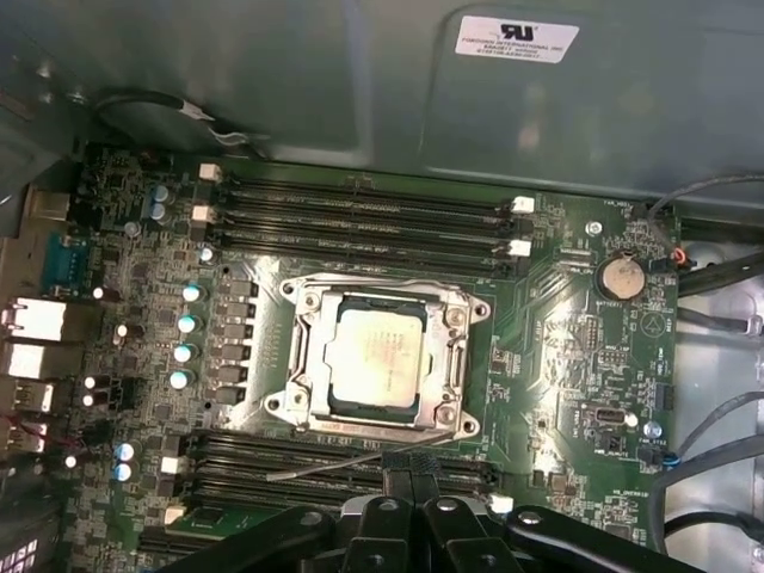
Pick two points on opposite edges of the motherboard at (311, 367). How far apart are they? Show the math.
Real span ~ 29.2 cm
Endpoints: (79, 358), (671, 381)
Span in the image = sqrt((671 - 79)**2 + (381 - 358)**2) = 592 px
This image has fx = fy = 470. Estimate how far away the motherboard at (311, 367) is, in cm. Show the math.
Distance from the camera = focal length * real span / span in the image = 470 * 29.2 / 592 = 23.2 cm
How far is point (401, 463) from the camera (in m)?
0.154
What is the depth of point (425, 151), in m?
0.212
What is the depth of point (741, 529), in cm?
22.6
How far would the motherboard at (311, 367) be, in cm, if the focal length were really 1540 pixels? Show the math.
Distance from the camera = focal length * real span / span in the image = 1540 * 29.2 / 592 = 76.0 cm
